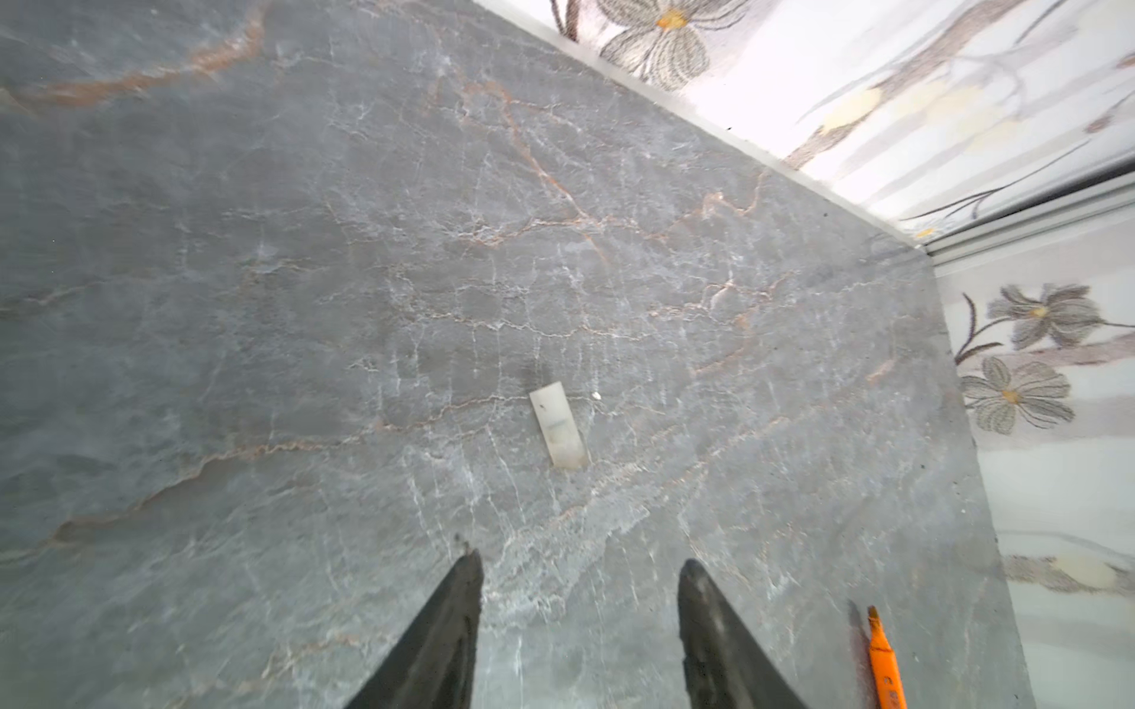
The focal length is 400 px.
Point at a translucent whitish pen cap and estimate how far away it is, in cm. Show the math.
Position in the image: (550, 400)
Edges: (544, 387), (574, 468)
Span in the image = sqrt((574 - 544)^2 + (468 - 387)^2) = 86 px
Actual span ≈ 3.9 cm
Depth = focal length * actual span / span in the image = 400 * 3.9 / 86 = 18.1 cm
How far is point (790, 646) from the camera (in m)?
0.243
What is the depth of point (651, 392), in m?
0.223
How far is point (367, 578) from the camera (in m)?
0.135
